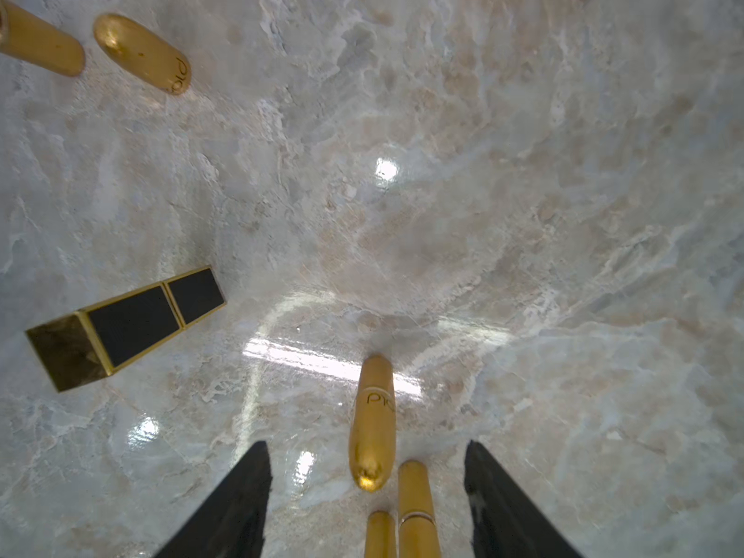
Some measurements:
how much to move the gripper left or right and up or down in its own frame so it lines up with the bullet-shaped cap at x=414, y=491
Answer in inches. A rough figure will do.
Move the gripper 1in right and 3in down.

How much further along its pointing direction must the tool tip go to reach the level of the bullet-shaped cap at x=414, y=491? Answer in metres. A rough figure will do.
Estimated 0.04m.

